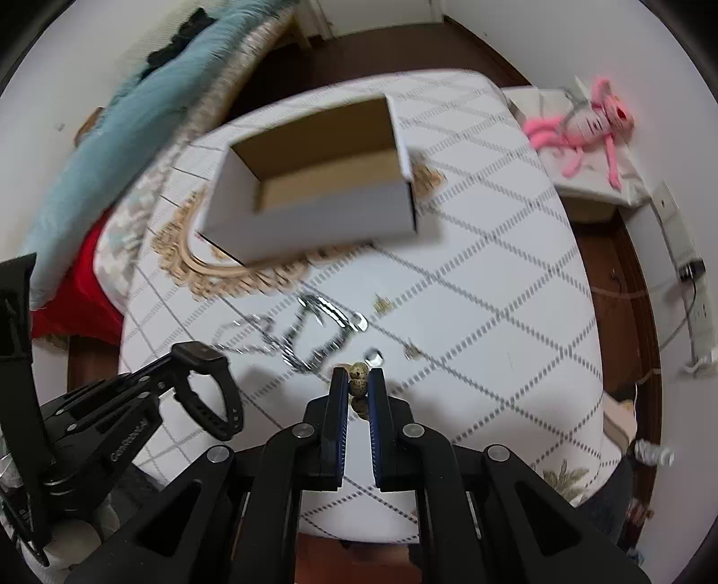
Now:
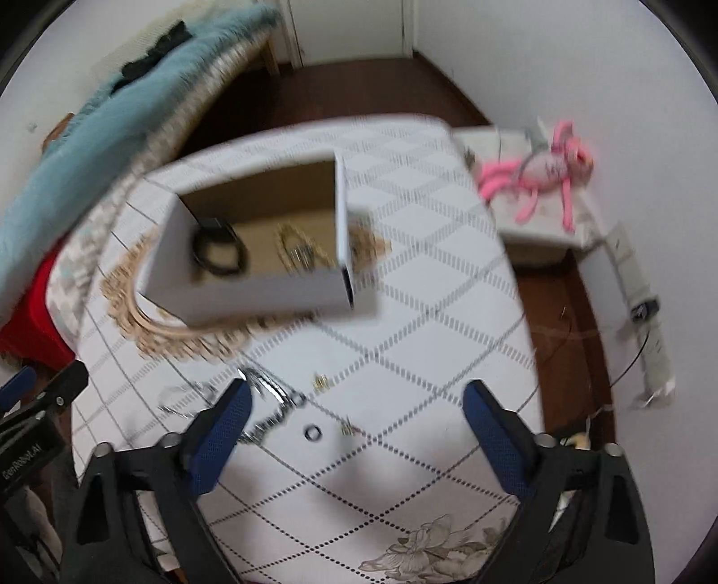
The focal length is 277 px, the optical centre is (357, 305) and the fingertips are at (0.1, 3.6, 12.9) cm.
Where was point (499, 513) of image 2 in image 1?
[561, 452]
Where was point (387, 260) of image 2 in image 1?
[443, 190]
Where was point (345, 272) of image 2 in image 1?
[409, 186]
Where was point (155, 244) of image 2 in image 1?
[208, 194]
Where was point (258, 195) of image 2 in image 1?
[312, 137]
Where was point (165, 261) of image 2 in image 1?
[222, 200]
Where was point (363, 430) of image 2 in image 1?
[426, 353]
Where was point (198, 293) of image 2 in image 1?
[259, 220]
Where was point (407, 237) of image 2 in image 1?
[460, 171]
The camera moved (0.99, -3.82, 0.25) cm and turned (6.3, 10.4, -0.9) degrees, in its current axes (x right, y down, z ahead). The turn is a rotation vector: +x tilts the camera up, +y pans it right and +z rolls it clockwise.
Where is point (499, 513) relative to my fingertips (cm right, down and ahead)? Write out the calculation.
In image 1: (561, 452)
Lens distortion: too large to triangulate
Depth by eye ~ 15.9 cm
Right of the camera ~ 11.9 cm
Down from the camera ~ 17.4 cm
From the fingertips = (right, down, depth) - fingertips = (11.9, 17.4, 15.9) - (0.1, 3.6, 12.9) = (11.8, 13.8, 3.0) cm
Would closing now pinch that exact spot? no
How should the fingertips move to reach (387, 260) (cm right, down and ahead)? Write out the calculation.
In image 1: (443, 190)
Lens distortion: too large to triangulate
Depth by eye ~ 25.6 cm
Right of the camera = (x - centre x) * depth / focal length = (387 - 357) * 25.6 / 277 = 2.8 cm
Down from the camera = (y - centre y) * depth / focal length = (260 - 305) * 25.6 / 277 = -4.2 cm
From the fingertips = (right, down, depth) - fingertips = (2.8, -4.2, 25.6) - (0.1, 3.6, 12.9) = (2.7, -7.8, 12.7) cm
Would closing now pinch that exact spot? no
